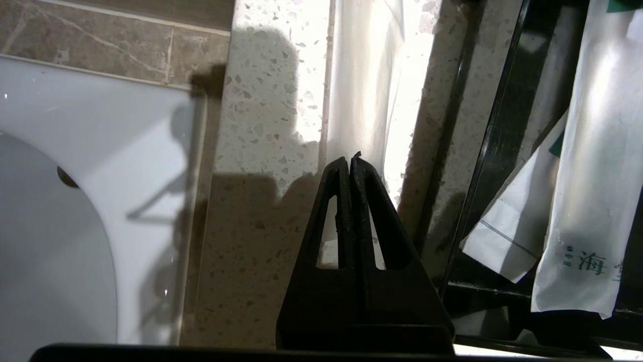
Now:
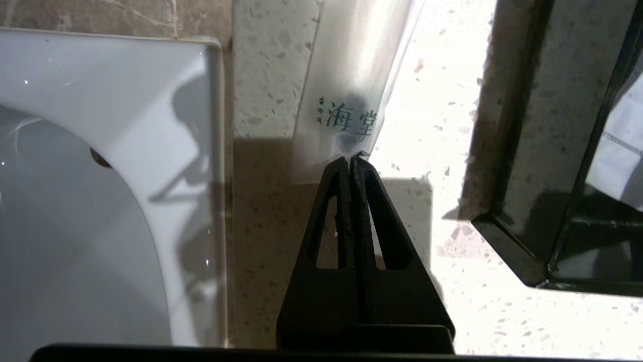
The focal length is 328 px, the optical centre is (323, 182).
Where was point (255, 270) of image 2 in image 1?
[214, 308]
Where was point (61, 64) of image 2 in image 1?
[52, 95]
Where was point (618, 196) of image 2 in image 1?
[498, 270]
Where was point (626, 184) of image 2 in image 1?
[503, 262]
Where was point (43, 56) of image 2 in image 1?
[36, 86]
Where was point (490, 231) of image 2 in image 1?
hidden
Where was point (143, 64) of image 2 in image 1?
[132, 105]
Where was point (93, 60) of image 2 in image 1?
[85, 95]
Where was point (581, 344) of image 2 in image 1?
out of view
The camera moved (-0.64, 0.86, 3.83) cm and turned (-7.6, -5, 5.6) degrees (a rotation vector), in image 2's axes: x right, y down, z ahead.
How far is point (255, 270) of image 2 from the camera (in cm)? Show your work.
In image 1: (214, 308)
Lens distortion: small
With the camera's turn undone = (214, 308) rotated by (7.6, 5, -5.6) degrees = (259, 266)
Shift in x = 259 − 255 = 4 px, too small to triangulate
Depth by eye ≈ 14.8 cm
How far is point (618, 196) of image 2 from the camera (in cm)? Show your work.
In image 1: (498, 270)
Lens distortion: small
With the camera's turn undone = (498, 270) rotated by (7.6, 5, -5.6) degrees = (538, 209)
Shift in x = 538 − 618 = -80 px
Pixels from centre = 538 − 323 = 215 px
Depth = (focal length × move right − pixels from centre × move ahead) ÷ shift = (328 × (-0.64) − 215 × 3.83) ÷ (-80) = (-209.92 − 823.45) ÷ (-80) = -1033.37 ÷ (-80) = 12.9 cm
